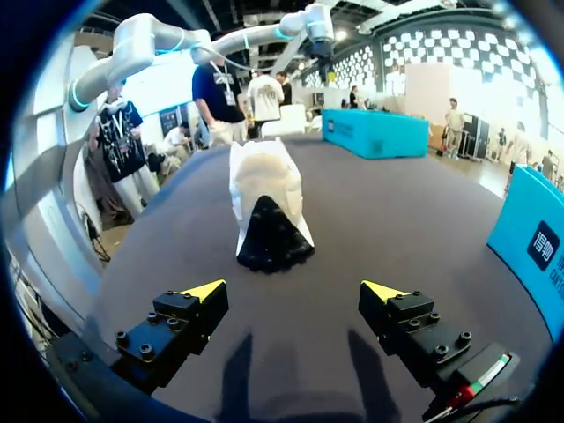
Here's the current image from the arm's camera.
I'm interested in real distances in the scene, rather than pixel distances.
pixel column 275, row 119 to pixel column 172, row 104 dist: 1.7 metres.
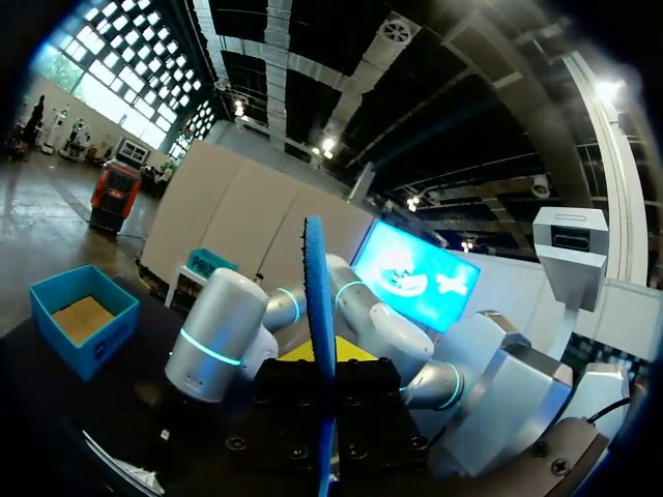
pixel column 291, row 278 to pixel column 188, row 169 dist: 1.8 metres.
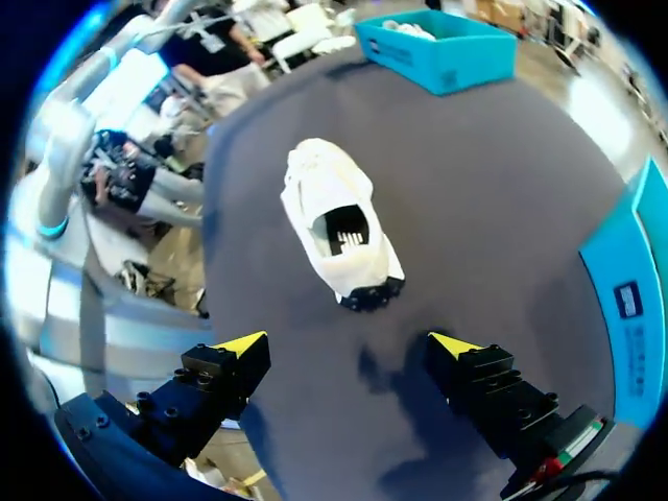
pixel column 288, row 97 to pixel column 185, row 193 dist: 1.3 metres.
